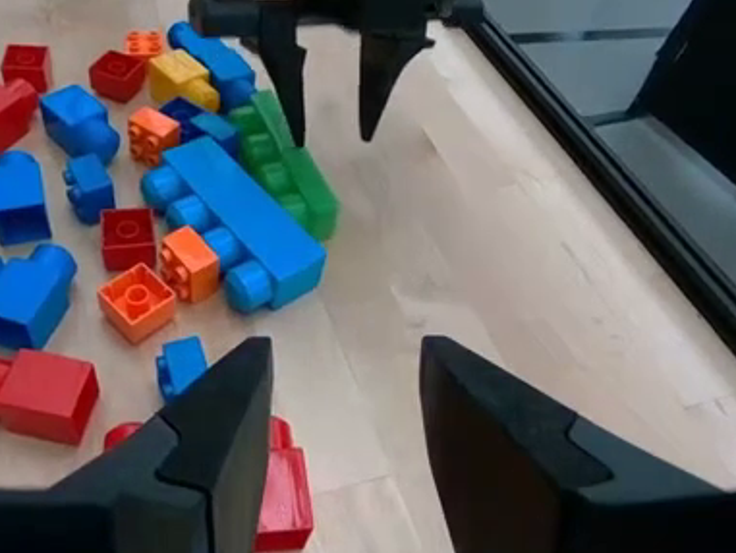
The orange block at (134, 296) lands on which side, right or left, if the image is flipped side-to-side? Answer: Right
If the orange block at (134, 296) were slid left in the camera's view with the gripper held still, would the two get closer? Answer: No
